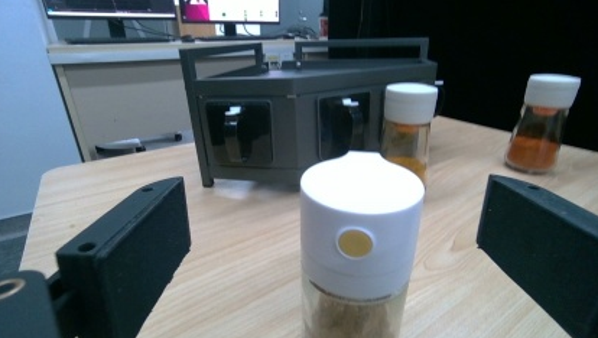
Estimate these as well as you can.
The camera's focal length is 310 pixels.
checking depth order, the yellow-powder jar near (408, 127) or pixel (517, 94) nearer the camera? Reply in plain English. In the comparison between the yellow-powder jar near (408, 127) and pixel (517, 94), the closer to the camera is the yellow-powder jar near (408, 127).
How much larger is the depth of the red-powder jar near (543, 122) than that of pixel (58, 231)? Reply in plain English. Taking pixel (58, 231) as the reference, the red-powder jar near (543, 122) is farther away by 14.1 cm.
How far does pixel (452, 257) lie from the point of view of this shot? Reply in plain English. Relative to the camera, pixel (452, 257) sits at a depth of 30.8 cm.
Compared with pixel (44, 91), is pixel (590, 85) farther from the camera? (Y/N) N
